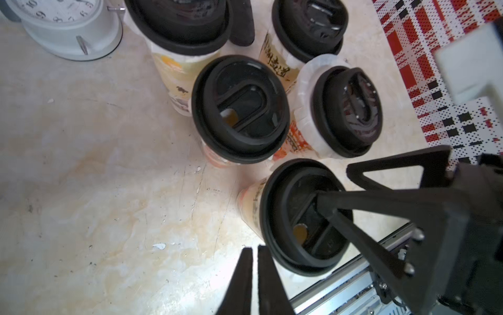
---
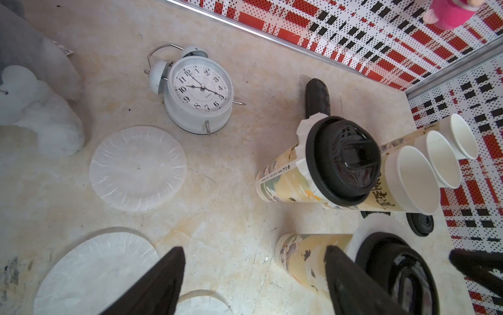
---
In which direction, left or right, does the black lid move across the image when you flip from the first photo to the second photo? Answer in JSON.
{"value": "right"}
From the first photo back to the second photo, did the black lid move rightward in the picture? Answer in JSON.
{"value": "yes"}
